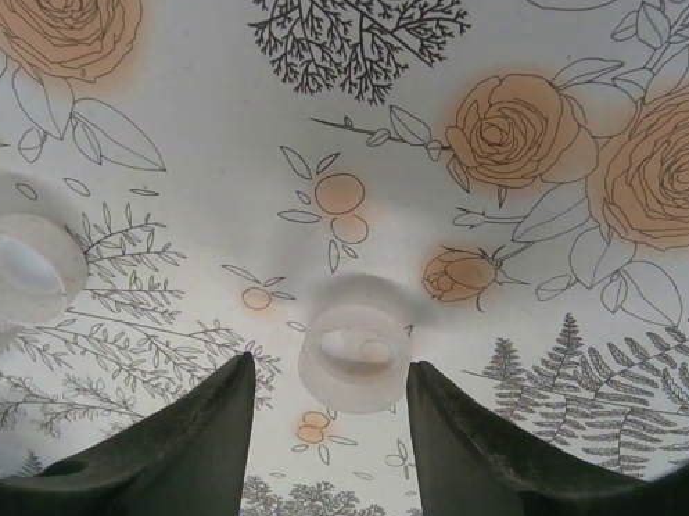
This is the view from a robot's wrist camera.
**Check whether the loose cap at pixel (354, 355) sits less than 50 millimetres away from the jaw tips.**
yes

